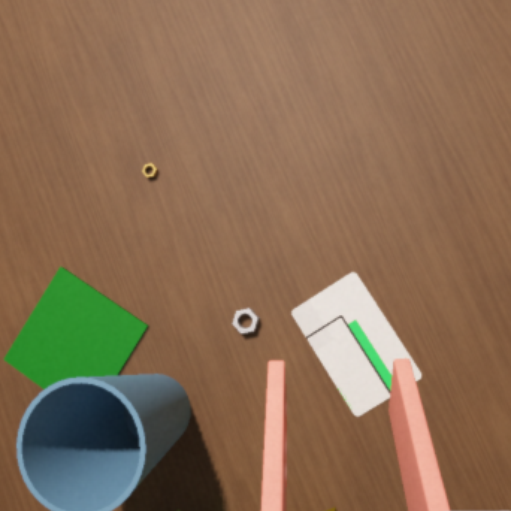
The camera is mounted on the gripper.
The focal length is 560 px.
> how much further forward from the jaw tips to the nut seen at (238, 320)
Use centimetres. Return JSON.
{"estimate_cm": 20.1}
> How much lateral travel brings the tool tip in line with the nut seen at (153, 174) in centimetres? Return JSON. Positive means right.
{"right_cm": -11.5}
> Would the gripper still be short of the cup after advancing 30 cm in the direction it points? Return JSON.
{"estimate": false}
